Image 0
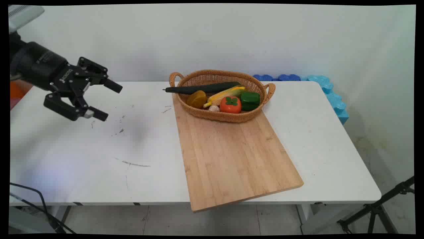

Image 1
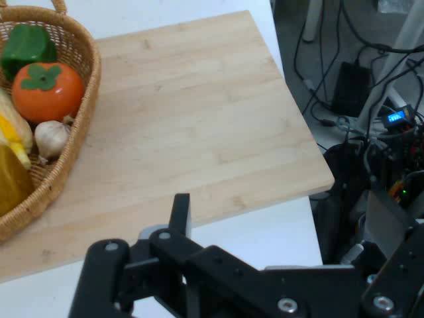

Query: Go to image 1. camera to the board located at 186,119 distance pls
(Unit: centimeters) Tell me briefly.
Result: Roughly 58.5 cm from the viewpoint.
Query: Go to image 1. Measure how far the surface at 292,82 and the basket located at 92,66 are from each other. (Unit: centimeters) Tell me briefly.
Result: Roughly 99.3 cm.
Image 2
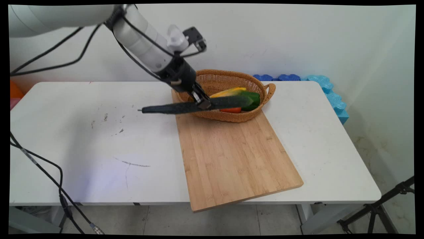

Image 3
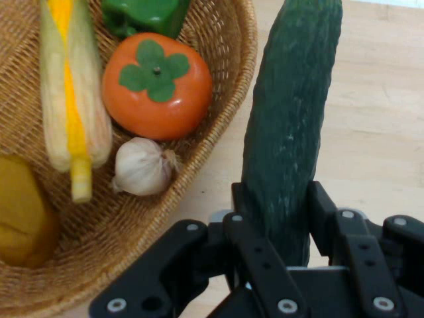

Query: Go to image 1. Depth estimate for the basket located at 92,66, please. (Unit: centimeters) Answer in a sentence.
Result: Its depth is about 57.1 cm.
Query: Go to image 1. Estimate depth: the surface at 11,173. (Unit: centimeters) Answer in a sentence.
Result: The camera is 46.2 cm from the surface at 11,173.
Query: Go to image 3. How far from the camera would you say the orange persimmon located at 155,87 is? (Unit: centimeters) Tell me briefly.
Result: 30.8 cm or so.
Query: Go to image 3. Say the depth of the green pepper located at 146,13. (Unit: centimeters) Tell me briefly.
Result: 33.1 cm.
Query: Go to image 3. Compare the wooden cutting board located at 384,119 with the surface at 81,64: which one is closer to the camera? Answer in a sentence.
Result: The closer one is the surface at 81,64.
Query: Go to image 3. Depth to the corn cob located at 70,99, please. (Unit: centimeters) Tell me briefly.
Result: Looks like 32.0 cm.
